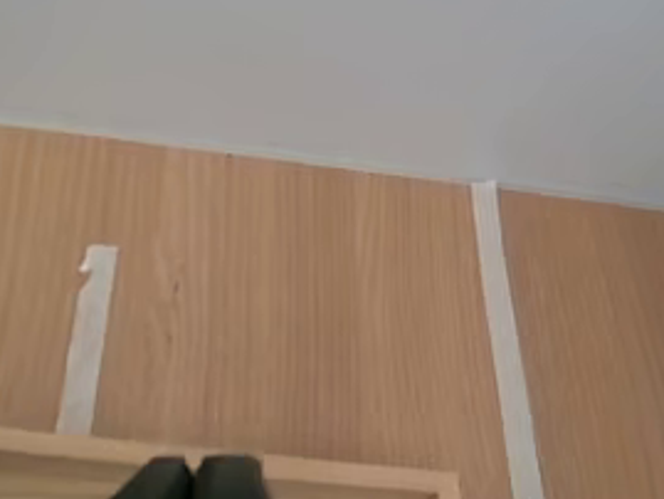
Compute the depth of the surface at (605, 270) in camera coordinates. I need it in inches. 16.8 inches
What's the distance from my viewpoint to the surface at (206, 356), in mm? 359 millimeters
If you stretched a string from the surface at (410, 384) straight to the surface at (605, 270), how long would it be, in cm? 11.5 centimeters
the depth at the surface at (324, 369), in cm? 36.6 centimeters
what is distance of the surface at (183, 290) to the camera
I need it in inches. 14.7 inches
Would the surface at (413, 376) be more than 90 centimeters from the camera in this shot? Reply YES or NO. NO
